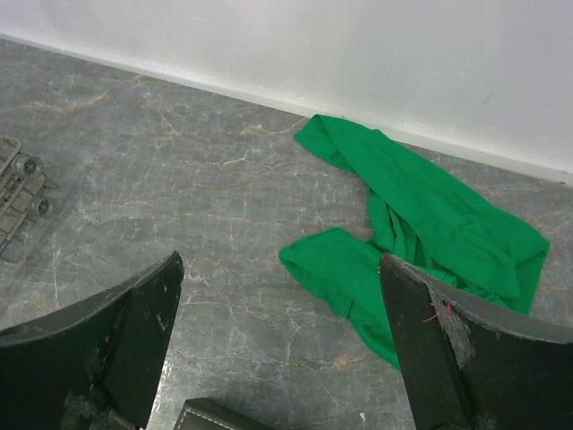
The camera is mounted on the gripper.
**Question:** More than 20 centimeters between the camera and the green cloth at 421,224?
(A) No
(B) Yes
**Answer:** B

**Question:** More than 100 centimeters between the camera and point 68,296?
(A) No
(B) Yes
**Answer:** A

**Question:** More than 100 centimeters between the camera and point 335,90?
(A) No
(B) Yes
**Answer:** A

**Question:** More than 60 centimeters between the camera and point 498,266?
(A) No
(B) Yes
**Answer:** A

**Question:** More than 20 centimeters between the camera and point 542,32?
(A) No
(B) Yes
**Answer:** B

